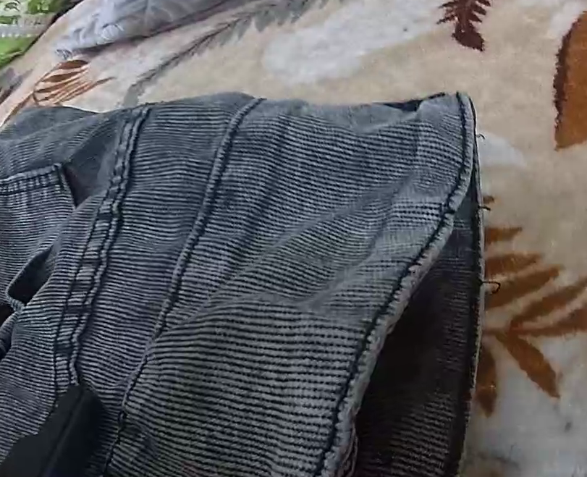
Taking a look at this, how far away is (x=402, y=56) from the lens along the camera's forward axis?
225 millimetres

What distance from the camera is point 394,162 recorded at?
113 millimetres

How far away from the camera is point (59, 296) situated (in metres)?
0.12

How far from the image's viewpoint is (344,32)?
0.845 feet

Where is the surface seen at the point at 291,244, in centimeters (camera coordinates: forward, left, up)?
(10.7, 0.0, -0.1)

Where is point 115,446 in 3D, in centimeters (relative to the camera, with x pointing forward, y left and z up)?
(9.0, 4.1, -4.9)

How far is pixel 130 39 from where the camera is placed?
38.6 centimetres

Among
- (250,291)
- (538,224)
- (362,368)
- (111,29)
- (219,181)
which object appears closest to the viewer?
(362,368)

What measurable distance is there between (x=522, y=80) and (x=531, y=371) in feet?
0.47

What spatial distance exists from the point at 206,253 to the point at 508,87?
167 millimetres

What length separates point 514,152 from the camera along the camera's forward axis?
166 mm

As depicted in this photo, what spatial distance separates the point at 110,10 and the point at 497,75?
12.82 inches

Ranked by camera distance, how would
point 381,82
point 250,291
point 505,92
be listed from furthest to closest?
point 381,82 → point 505,92 → point 250,291

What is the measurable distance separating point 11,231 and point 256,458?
0.15 meters

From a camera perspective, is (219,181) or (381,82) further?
(381,82)

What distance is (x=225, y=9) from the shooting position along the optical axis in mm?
340

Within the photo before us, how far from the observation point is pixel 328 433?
2.84 inches

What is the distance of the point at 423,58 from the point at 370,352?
0.626 ft

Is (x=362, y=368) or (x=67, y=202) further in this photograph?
(x=67, y=202)

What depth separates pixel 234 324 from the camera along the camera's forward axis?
92mm

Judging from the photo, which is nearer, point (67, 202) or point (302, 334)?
point (302, 334)

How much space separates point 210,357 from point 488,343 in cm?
8.5

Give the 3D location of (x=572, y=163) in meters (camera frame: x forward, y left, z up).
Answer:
(0.153, -0.115, 0.032)
